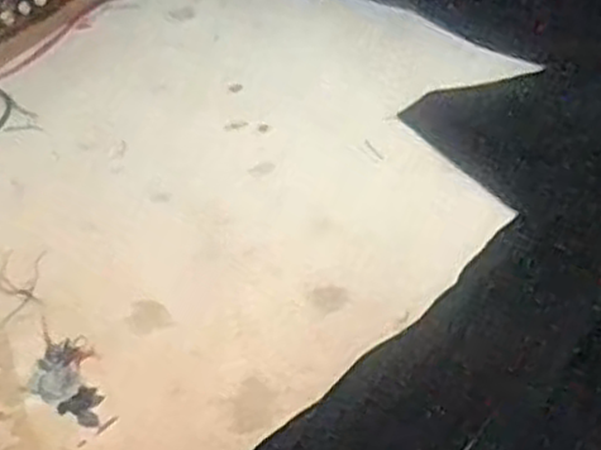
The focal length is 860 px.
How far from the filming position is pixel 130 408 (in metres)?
0.46

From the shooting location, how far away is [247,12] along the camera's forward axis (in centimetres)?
75.9

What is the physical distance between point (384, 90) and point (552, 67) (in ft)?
0.41

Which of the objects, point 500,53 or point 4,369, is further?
point 500,53

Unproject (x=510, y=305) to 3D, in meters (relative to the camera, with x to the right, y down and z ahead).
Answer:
(0.101, 0.039, 0.422)

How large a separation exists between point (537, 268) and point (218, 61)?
14.06 inches

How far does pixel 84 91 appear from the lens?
26.57 inches

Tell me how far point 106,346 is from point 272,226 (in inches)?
5.31

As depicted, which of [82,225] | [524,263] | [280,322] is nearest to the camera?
[524,263]

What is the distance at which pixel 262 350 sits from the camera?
1.578 ft

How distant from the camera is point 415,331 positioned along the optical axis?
0.41 metres

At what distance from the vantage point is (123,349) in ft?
1.60

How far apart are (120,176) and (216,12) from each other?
23.0cm

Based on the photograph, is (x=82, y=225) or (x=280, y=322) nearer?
(x=280, y=322)

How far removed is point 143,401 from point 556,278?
224 millimetres

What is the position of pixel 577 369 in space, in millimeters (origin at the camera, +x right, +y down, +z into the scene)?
(130, 69, 409)

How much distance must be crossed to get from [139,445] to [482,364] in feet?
0.59

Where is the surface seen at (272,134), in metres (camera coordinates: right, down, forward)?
(-0.021, -0.066, 0.635)

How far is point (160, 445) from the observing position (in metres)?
0.44

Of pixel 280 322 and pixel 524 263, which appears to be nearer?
pixel 524 263

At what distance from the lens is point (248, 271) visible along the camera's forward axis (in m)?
0.53

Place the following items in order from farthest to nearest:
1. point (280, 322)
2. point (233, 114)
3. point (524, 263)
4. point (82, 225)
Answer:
1. point (233, 114)
2. point (82, 225)
3. point (280, 322)
4. point (524, 263)

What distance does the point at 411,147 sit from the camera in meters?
0.61
